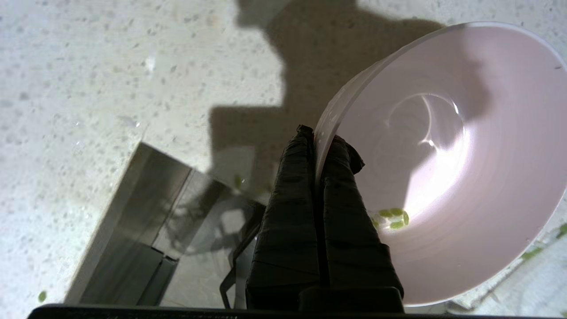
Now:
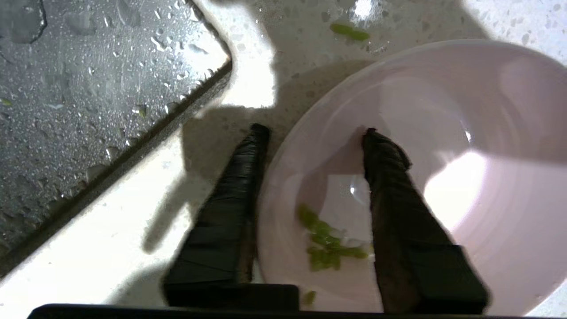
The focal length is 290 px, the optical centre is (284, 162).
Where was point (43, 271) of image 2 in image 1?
out of view
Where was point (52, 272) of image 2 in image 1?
out of view
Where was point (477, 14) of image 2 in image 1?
out of view
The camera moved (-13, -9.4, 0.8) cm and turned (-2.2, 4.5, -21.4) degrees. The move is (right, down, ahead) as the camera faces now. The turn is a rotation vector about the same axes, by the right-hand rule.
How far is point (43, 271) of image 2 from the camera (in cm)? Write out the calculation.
Same point in image 1: out of view, so can't triangulate
Estimated depth ≈ 17.7 cm
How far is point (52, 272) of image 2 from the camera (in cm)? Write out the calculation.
Same point in image 1: out of view, so can't triangulate
Estimated depth ≈ 17.7 cm
